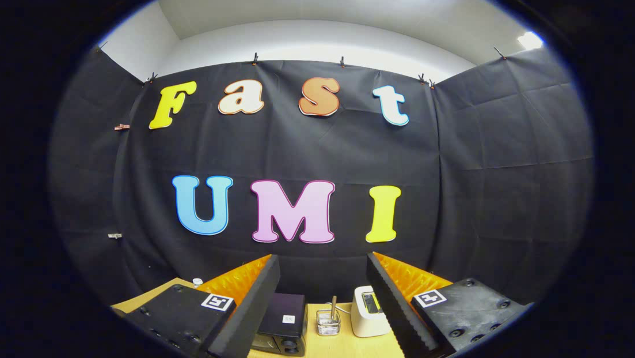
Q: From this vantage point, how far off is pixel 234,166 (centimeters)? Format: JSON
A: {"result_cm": 77.1}
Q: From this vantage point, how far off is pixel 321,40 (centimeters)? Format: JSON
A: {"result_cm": 92.5}
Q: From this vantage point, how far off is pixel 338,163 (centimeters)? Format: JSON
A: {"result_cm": 81.6}
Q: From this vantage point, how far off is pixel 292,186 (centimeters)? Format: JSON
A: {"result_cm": 78.8}
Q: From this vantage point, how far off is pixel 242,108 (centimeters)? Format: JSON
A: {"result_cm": 80.0}
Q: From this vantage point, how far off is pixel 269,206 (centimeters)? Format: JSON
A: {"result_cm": 76.9}
